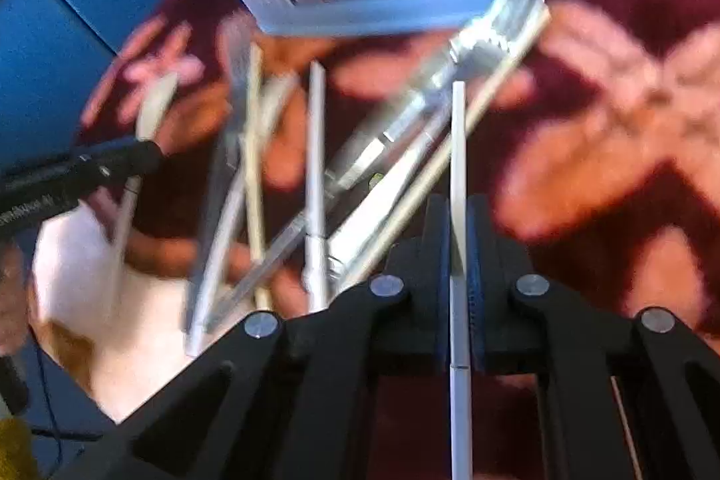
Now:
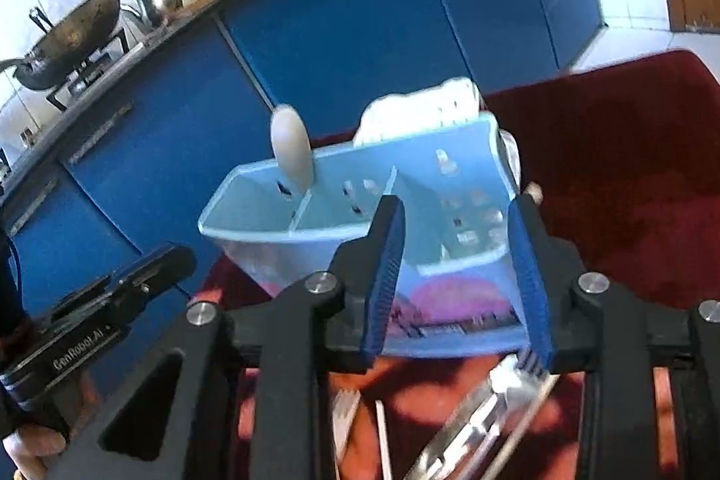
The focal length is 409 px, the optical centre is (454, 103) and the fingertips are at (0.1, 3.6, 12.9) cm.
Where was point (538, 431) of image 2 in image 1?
[505, 105]
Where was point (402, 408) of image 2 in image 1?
[344, 80]
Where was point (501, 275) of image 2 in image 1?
out of view
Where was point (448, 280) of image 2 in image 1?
out of view
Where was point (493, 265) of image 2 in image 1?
out of view
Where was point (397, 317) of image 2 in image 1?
out of view
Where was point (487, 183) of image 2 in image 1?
out of view
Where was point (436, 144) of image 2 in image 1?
out of view
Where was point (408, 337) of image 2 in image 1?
out of view
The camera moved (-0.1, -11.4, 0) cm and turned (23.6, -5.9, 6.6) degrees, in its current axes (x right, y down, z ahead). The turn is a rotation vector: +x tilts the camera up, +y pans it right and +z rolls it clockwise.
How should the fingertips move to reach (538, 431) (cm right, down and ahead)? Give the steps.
In image 1: (505, 105)
Lens distortion: too large to triangulate
Depth by eye: about 17.0 cm
Right of the camera: about 4.7 cm
Down from the camera: about 18.4 cm
From the fingertips = (right, down, depth) - fingertips = (4.7, 18.4, 17.0) - (0.1, 3.6, 12.9) = (4.6, 14.8, 4.1) cm
Is that point where the fingertips would close? no
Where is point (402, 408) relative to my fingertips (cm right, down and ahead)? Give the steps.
In image 1: (344, 80)
Lens distortion: too large to triangulate
Depth by eye: about 20.8 cm
Right of the camera: about -3.3 cm
Down from the camera: about 19.7 cm
From the fingertips = (right, down, depth) - fingertips = (-3.3, 19.7, 20.8) - (0.1, 3.6, 12.9) = (-3.4, 16.1, 7.9) cm
Is that point where the fingertips would close? no
